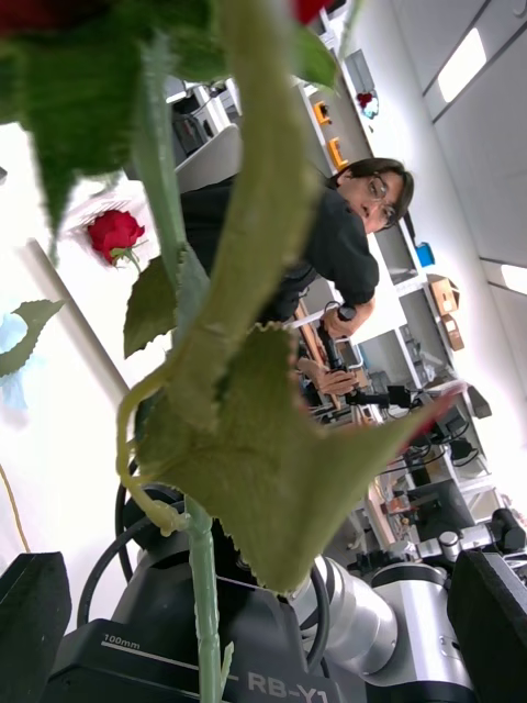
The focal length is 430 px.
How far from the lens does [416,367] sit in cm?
507.0

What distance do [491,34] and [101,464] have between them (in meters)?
4.449

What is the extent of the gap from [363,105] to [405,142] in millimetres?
587

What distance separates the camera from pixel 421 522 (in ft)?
9.374

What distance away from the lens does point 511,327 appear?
16.149 feet

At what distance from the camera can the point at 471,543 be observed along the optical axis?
1.938 meters

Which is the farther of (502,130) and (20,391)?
(502,130)

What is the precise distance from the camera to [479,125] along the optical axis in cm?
399.9

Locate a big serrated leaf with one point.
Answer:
[265, 461]

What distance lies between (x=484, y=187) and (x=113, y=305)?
15.443ft

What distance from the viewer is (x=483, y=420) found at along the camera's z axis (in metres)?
5.287

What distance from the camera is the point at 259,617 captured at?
17.2cm

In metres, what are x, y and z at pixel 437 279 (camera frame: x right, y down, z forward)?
(1.964, -0.807, 4.784)

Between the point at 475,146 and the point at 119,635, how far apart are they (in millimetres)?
5039

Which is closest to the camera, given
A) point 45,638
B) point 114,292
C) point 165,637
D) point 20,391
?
point 45,638

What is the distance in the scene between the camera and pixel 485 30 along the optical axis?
3.460 metres

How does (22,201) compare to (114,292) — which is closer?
(22,201)

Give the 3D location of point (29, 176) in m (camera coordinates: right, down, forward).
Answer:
(-0.339, -0.257, 0.623)
